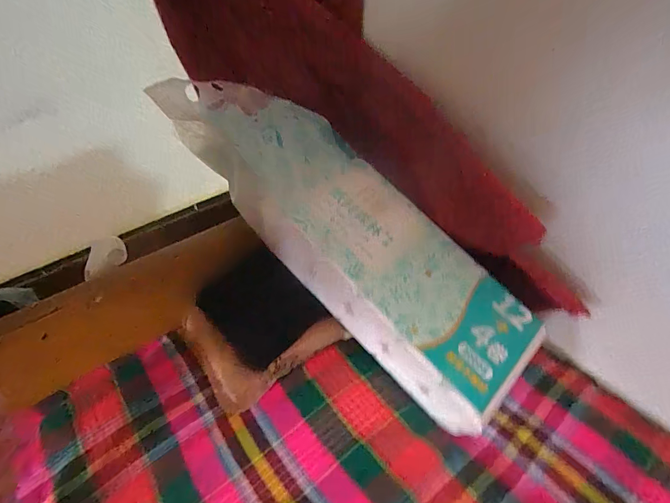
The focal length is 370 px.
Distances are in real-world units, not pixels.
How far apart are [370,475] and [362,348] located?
15.9cm

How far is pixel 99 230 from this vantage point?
4.201ft

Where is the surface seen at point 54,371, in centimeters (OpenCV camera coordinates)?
(-36.5, 15.6, 47.8)

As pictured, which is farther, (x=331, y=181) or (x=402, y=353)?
(x=331, y=181)

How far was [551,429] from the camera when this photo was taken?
0.484 metres

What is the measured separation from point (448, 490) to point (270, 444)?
0.222m

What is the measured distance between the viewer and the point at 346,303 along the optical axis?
0.490m

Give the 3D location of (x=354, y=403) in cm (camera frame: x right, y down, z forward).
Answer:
(2.7, 20.8, 50.3)

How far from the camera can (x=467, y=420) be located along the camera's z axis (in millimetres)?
438

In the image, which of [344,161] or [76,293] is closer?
[76,293]

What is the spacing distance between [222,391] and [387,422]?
226 mm

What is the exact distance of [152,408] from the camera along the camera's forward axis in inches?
19.61

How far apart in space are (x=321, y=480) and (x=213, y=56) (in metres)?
1.001

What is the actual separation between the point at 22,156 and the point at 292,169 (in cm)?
118.1

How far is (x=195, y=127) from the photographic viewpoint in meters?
0.543

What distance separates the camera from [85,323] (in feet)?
1.598

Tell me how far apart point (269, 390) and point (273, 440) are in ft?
0.200

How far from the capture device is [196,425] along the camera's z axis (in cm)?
48.6

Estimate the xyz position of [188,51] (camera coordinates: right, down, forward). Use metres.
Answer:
(-0.405, -0.553, 1.017)

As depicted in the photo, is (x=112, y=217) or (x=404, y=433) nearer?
(x=404, y=433)

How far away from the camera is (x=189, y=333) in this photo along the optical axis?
576mm
